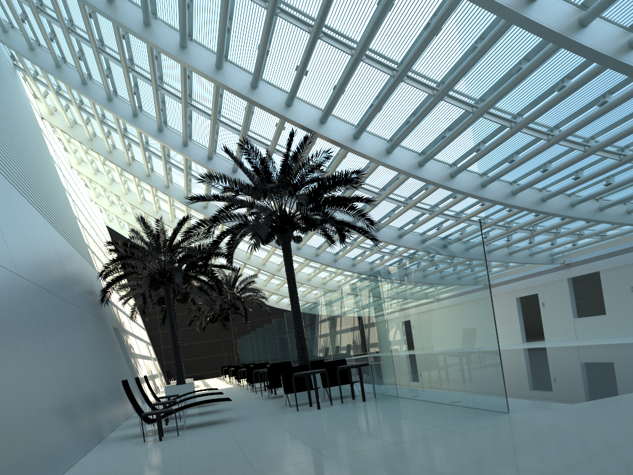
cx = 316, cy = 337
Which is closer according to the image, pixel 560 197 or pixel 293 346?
pixel 560 197

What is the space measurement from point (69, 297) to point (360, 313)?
725cm

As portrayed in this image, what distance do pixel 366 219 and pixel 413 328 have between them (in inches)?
210

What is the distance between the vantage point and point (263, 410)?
12284mm

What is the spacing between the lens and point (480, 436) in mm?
6029

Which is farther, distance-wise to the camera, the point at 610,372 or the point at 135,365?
the point at 135,365

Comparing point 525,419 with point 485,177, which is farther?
point 485,177

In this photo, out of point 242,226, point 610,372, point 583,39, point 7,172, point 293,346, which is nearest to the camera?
point 583,39

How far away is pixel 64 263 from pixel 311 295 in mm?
24890

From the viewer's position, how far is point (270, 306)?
4467cm

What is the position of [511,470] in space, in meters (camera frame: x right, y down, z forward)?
(1.63, 1.10, 4.49)

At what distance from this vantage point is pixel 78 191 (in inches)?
1110

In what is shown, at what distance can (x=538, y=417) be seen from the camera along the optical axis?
667 cm

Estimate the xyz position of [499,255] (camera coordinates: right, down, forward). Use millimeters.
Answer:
(7382, -3316, 21779)

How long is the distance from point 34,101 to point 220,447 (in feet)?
74.0

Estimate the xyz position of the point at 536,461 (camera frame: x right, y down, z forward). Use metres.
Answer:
(1.90, 1.07, 4.65)

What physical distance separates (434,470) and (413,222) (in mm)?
15750

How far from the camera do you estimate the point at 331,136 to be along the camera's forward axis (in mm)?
13981

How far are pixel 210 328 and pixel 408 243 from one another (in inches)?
1015

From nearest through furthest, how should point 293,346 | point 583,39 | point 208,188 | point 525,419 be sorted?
point 525,419 → point 583,39 → point 293,346 → point 208,188

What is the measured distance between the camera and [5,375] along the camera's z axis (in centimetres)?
673

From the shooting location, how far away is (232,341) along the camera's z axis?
43.8m

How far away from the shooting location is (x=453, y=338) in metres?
8.42
